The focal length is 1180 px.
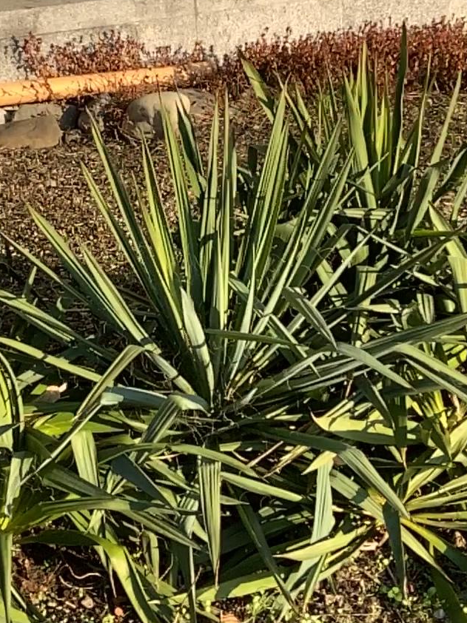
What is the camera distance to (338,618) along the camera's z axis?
87.7 inches

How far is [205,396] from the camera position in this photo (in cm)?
243

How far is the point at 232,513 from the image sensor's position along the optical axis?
8.08 ft

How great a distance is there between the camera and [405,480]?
242 cm

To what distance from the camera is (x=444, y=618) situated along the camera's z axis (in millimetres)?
2242

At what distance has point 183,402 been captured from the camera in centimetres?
230

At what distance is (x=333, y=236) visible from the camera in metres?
2.59

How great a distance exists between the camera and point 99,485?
88.1 inches

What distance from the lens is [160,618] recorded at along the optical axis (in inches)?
87.4
